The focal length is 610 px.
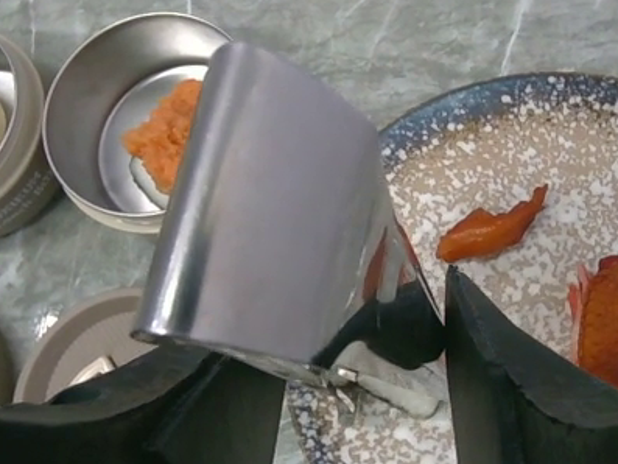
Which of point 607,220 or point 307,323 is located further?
point 607,220

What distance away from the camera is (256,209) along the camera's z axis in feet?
0.285

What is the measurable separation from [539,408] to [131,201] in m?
0.306

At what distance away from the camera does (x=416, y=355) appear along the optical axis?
0.131m

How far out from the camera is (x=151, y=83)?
35.5 centimetres

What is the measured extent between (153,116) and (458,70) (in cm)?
17.0

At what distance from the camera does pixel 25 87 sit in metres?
0.328

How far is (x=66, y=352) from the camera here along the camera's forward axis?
0.332 m

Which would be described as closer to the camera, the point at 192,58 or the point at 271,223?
the point at 271,223

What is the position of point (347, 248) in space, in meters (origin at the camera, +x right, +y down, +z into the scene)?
(0.006, 0.003, 0.097)

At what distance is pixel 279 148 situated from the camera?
0.090m

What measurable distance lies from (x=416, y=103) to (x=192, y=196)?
0.919 ft

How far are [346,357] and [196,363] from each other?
0.076ft

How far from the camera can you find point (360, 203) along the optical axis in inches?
3.88

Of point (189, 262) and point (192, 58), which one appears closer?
point (189, 262)

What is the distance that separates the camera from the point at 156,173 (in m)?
0.286

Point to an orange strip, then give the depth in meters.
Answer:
(491, 228), 0.296 meters

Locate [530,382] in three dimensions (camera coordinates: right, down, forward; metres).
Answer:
(0.030, 0.020, 0.080)
